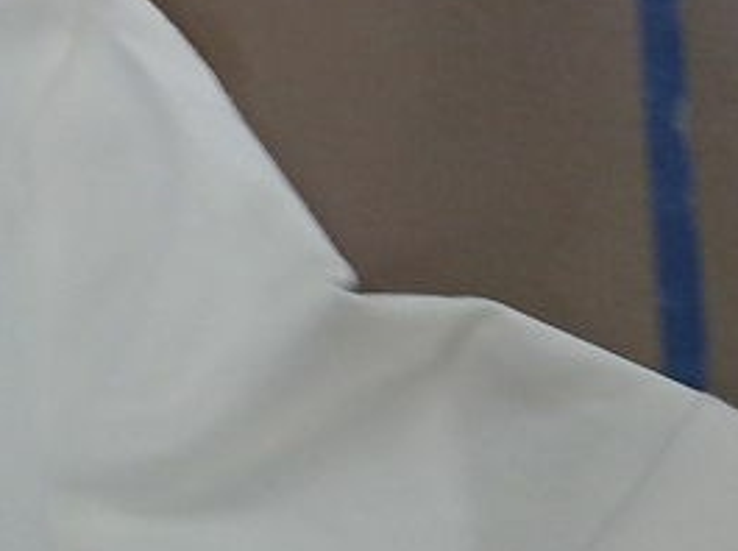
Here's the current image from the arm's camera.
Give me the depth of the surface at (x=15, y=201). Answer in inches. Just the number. 14.2
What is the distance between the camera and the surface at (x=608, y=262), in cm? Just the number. 31.5
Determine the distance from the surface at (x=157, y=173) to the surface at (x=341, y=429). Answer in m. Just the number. 0.090
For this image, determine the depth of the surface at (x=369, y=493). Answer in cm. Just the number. 31.0
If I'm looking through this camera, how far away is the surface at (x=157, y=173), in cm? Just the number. 35.0
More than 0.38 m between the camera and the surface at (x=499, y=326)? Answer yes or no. No
